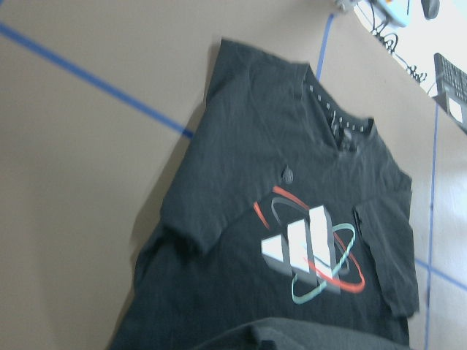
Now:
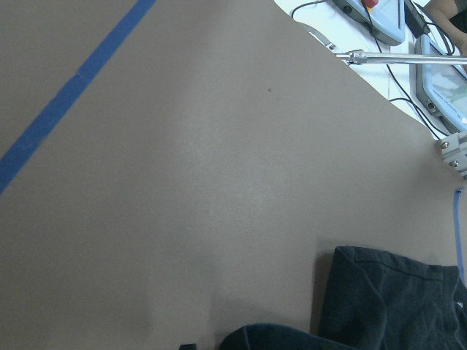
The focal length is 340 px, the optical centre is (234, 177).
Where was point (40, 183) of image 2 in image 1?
out of view
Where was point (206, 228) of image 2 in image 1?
out of view
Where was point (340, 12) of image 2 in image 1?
out of view
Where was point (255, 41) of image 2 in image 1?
out of view
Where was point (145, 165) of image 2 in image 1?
out of view
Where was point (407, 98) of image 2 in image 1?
out of view
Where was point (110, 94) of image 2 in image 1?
out of view
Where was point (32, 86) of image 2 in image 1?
out of view
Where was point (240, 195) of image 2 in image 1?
out of view
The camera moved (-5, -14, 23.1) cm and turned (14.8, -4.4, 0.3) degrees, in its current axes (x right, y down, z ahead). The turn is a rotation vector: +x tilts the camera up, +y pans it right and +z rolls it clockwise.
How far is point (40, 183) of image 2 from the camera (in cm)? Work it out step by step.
Same point in image 1: out of view, so can't triangulate
Estimated depth ≈ 17.4 cm
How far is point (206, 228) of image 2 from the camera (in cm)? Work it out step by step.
Same point in image 1: out of view, so can't triangulate
Estimated depth ≈ 21.6 cm
